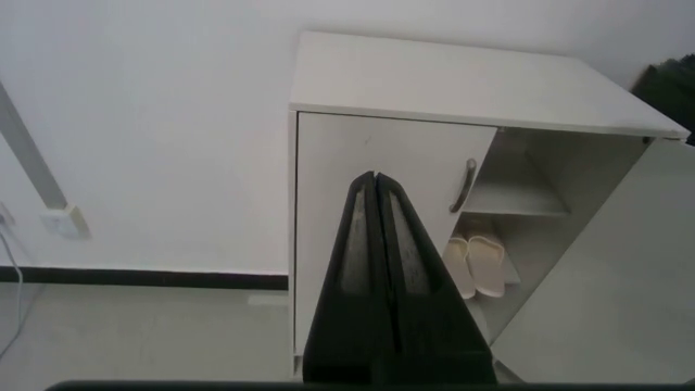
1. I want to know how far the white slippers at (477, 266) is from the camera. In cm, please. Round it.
68
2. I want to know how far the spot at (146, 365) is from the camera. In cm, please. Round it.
78
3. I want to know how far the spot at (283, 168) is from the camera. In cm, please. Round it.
69
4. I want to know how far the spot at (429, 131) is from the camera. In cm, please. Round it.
37
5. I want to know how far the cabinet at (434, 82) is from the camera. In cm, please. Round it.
42
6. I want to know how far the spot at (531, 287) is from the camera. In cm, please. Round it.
63
